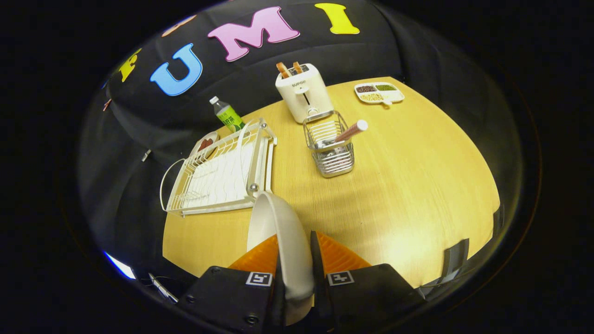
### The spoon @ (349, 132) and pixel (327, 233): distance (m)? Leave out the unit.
0.178

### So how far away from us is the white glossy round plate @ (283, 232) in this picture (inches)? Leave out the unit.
4.2

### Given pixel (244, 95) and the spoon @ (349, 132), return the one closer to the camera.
spoon @ (349, 132)

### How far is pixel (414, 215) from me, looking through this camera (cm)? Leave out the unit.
18.2

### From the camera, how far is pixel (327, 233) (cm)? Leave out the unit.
22.7

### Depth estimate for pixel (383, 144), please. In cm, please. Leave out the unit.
28.0

